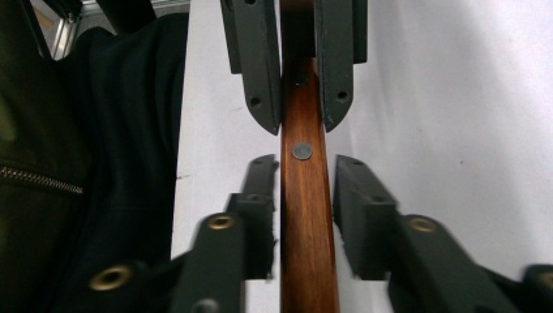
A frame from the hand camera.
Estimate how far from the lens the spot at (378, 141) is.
5.2 in
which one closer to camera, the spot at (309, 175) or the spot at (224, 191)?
The spot at (309, 175)
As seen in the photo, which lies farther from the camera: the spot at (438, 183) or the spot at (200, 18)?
The spot at (200, 18)
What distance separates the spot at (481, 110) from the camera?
5.2 in
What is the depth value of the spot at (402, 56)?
5.8 in
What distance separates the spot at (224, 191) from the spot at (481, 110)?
5.0 in
